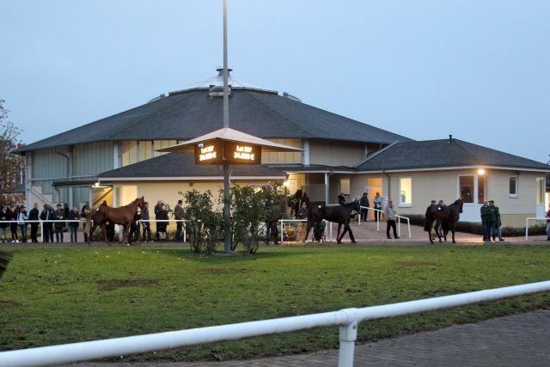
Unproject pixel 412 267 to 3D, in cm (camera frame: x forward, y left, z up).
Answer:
(1775, -319, -196)

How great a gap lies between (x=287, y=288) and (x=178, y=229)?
1858cm

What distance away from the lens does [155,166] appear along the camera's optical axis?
4034cm

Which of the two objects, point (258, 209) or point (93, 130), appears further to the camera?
point (93, 130)

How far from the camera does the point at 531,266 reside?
18000 mm

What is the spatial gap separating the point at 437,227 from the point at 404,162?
1741cm

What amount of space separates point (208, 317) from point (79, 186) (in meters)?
43.5

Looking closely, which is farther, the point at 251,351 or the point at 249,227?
the point at 249,227

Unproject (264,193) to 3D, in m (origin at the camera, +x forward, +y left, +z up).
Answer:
(22.95, 0.32, -0.31)

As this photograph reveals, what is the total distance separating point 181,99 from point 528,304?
48472mm

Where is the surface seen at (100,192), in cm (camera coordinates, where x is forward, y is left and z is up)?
(5159, 1178, -58)

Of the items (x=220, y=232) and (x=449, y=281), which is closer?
(x=449, y=281)

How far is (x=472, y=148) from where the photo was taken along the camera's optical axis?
4794 centimetres

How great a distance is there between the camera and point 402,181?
47.0 m

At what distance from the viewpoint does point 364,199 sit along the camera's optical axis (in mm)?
43094

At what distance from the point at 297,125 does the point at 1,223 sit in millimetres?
23322

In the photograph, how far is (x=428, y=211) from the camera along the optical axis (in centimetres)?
3000

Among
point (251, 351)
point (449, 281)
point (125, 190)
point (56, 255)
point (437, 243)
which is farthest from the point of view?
point (125, 190)

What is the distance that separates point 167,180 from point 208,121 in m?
14.3

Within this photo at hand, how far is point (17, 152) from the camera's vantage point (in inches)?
2459

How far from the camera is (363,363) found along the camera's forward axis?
24.6 ft

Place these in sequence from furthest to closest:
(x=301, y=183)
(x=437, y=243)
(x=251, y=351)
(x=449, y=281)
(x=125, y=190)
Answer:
(x=301, y=183) > (x=125, y=190) > (x=437, y=243) > (x=449, y=281) > (x=251, y=351)

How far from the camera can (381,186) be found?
49250 millimetres
